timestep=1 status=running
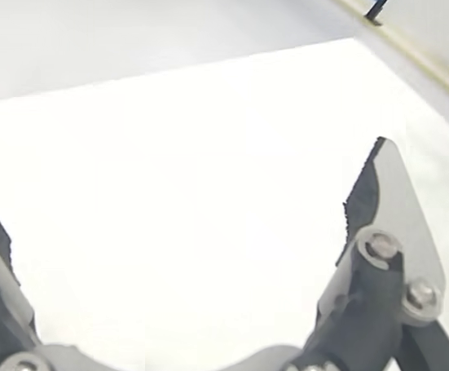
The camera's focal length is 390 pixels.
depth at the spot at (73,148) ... 35.4cm
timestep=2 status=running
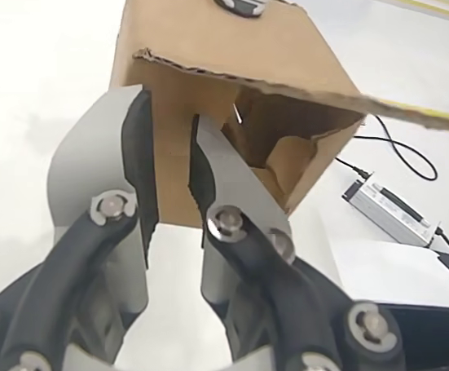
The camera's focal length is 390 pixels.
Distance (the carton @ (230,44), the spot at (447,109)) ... 224.9cm
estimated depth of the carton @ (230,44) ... 12.6cm
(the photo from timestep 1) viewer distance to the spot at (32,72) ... 117.6cm
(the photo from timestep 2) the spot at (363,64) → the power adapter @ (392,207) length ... 110.0cm
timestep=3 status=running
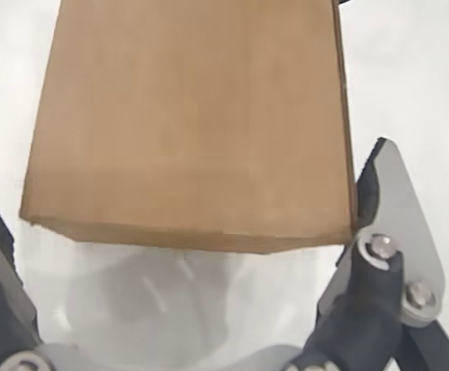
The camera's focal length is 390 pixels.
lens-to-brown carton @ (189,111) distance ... 9.8cm
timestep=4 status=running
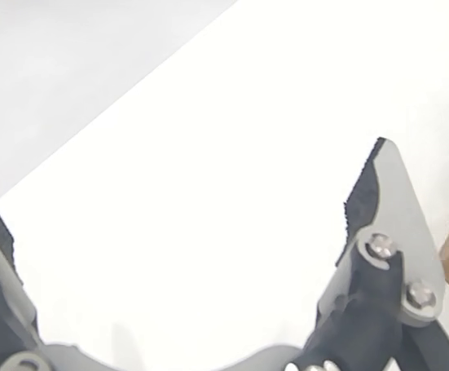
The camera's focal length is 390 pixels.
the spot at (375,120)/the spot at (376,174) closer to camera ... the spot at (376,174)
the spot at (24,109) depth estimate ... 118.9cm
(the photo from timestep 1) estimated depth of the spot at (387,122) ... 70.8cm
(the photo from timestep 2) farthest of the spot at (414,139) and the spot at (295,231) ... the spot at (414,139)
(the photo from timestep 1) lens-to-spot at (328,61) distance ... 74.1cm
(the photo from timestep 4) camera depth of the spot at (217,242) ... 36.3cm
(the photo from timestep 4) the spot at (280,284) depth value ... 35.1cm
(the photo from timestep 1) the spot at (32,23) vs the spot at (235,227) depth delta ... 89.5cm
